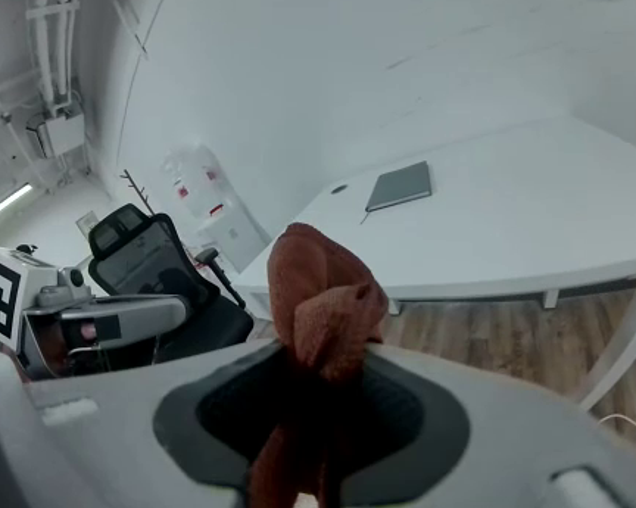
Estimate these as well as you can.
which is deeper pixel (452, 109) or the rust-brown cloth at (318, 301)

pixel (452, 109)

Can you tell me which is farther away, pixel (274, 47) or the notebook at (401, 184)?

pixel (274, 47)

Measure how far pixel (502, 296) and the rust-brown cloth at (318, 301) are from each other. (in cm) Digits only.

27.9

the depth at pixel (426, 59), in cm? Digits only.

51.6

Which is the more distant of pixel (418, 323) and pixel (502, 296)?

pixel (418, 323)

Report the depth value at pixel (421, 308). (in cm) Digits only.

122.7

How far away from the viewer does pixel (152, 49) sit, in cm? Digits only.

92.6

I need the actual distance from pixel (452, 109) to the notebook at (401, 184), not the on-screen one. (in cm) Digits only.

36.0

